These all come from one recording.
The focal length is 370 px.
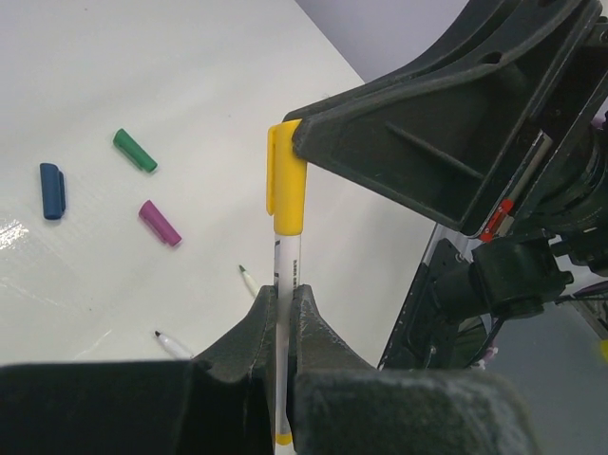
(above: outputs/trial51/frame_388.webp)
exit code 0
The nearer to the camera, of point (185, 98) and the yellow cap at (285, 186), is the yellow cap at (285, 186).
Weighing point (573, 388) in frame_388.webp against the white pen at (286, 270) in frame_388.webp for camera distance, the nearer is the white pen at (286, 270) in frame_388.webp.
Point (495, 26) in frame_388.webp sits 15cm from the camera.
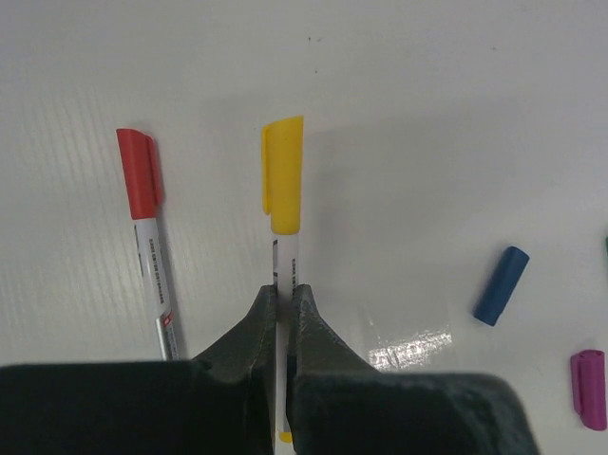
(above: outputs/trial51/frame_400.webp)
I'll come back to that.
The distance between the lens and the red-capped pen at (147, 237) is 17cm.
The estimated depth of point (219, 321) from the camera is 18cm.
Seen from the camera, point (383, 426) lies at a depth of 3cm.
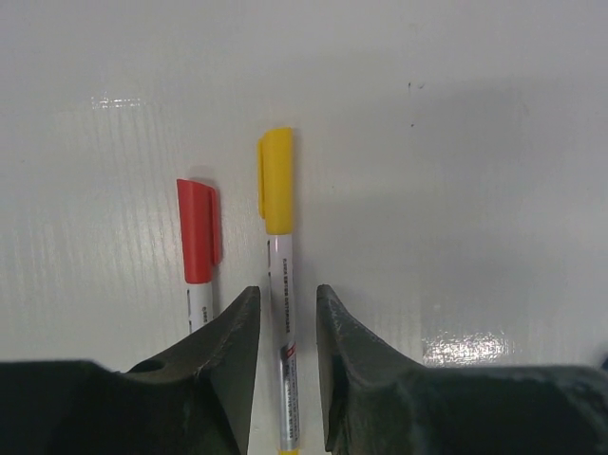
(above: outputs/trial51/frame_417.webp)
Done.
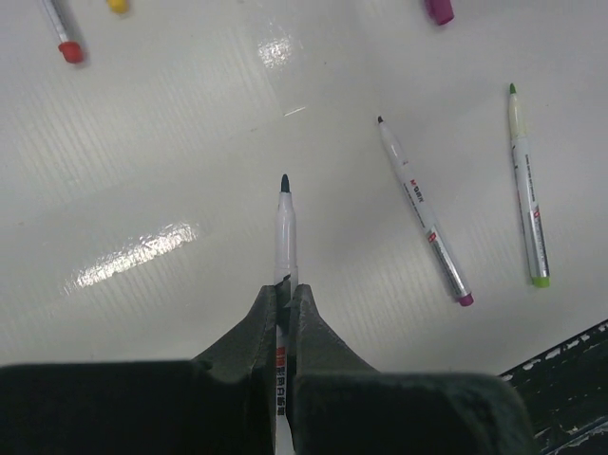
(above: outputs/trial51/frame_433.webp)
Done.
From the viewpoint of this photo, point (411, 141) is 23cm away.
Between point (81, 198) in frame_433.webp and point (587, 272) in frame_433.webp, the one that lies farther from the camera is point (587, 272) in frame_433.webp.
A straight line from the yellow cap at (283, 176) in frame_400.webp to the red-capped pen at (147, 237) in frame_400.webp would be 8cm long.
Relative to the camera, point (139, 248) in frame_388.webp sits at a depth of 29cm.
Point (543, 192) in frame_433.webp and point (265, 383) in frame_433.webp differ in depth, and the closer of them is point (265, 383) in frame_433.webp.
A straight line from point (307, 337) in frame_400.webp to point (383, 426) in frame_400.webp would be 6cm long.
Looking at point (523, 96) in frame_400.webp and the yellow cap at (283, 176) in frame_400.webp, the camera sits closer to the yellow cap at (283, 176) in frame_400.webp.
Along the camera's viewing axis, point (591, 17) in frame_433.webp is 24cm out.
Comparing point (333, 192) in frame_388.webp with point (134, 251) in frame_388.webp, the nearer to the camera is point (134, 251) in frame_388.webp.
